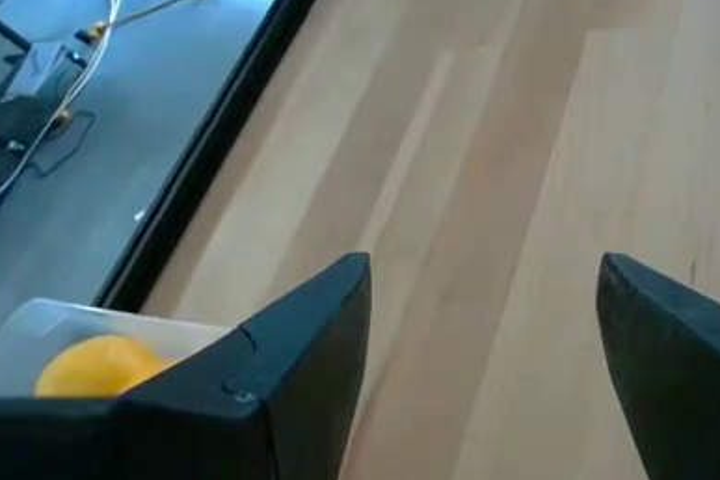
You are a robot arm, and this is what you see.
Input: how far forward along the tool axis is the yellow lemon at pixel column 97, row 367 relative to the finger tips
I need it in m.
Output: 0.141 m
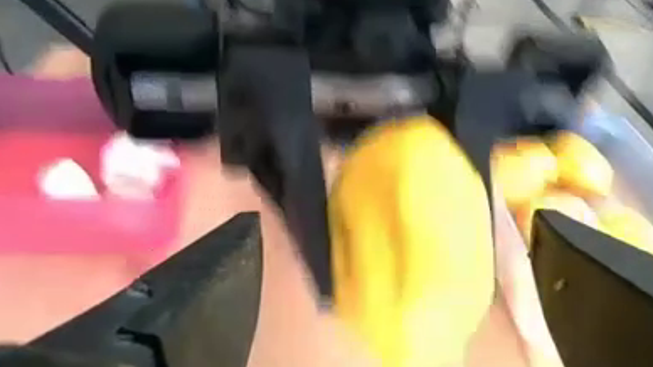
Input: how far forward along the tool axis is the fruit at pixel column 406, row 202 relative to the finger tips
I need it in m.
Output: 0.023 m
